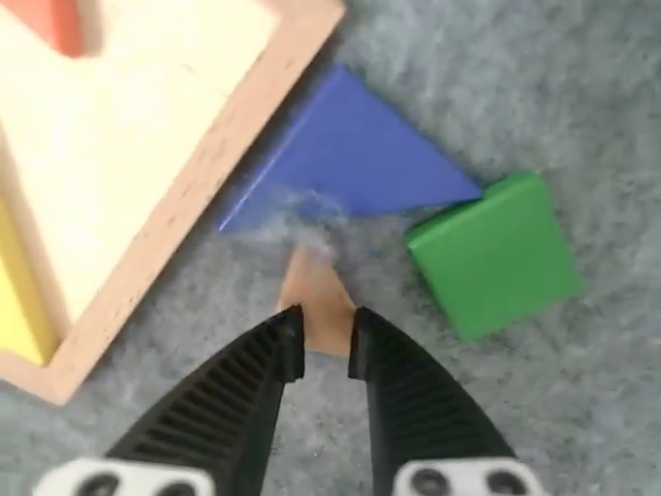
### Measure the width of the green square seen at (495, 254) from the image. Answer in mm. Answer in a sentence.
In reality, the green square seen at (495, 254) is 34mm wide.

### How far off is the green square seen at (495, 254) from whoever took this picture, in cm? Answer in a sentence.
Looking through the camera, the green square seen at (495, 254) is about 11.1cm away.

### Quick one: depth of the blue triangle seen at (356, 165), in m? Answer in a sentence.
In camera coordinates, the blue triangle seen at (356, 165) has a depth of 0.105m.

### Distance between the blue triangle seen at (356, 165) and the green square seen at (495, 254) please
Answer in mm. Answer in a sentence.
The segment joining the blue triangle seen at (356, 165) and the green square seen at (495, 254) has a length of 39mm.

